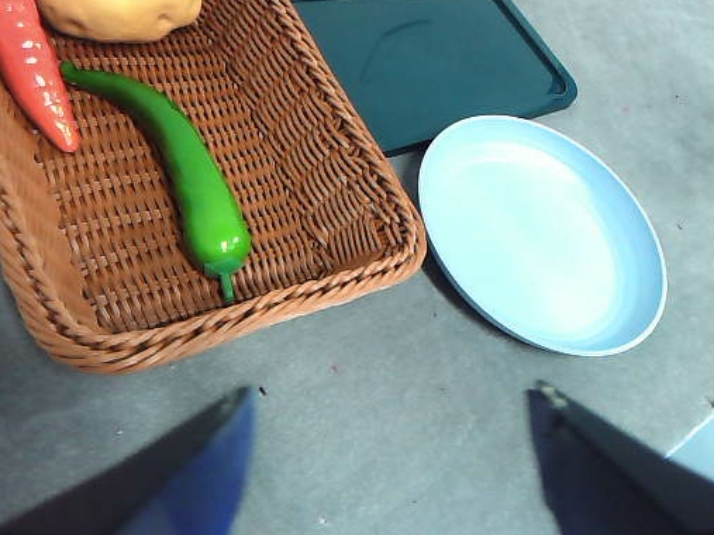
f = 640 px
camera-to-pixel (x=286, y=86) distance = 40.5 centimetres
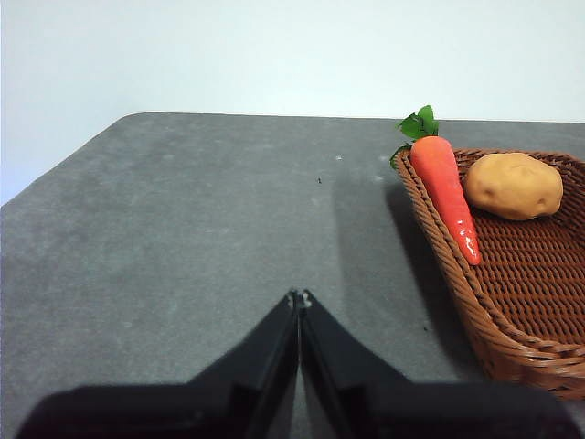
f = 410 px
camera-to-pixel (x=156, y=266) distance = 34.3 centimetres
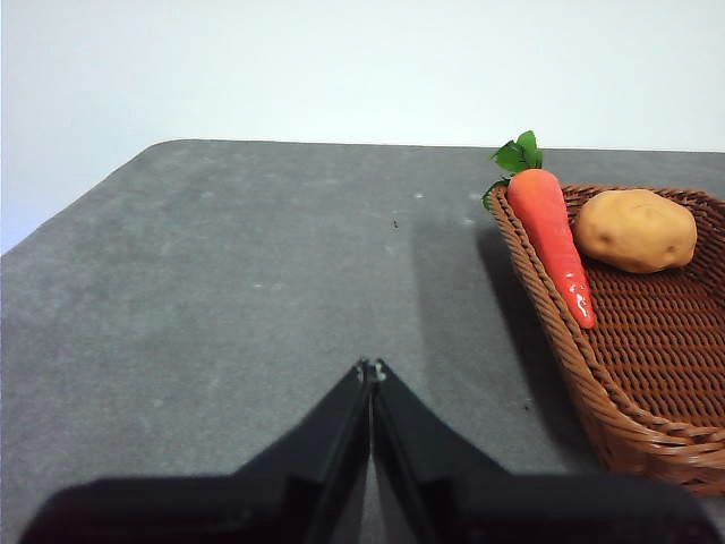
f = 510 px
camera-to-pixel (x=284, y=169) distance = 64.5 centimetres
